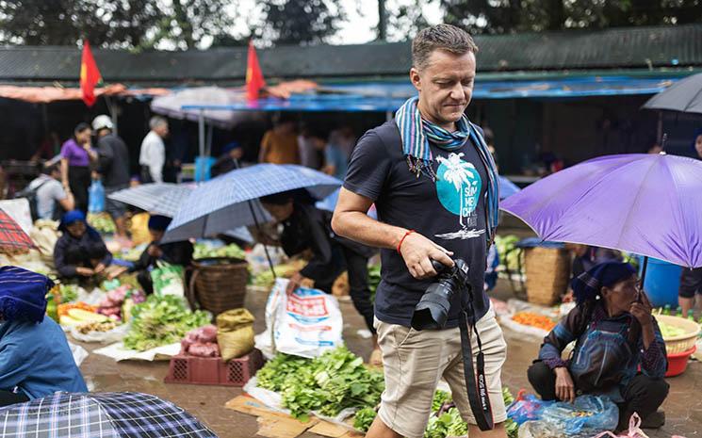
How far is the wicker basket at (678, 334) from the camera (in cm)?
515.2
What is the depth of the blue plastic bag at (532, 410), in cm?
420.7
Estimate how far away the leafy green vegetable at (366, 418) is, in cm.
437.5
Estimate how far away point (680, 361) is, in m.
5.273
